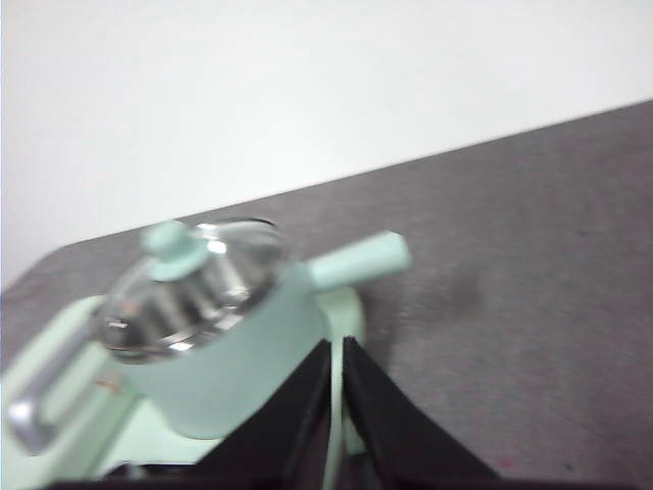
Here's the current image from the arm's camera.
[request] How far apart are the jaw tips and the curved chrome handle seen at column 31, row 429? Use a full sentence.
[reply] Right now, the curved chrome handle seen at column 31, row 429 is 31.4 cm from the gripper tips.
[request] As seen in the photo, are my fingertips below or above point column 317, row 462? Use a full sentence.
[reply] The fingertips appear above point column 317, row 462 in the photo.
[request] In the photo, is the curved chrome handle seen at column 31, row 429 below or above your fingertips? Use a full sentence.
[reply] The curved chrome handle seen at column 31, row 429 appears below the fingertips in the photo.
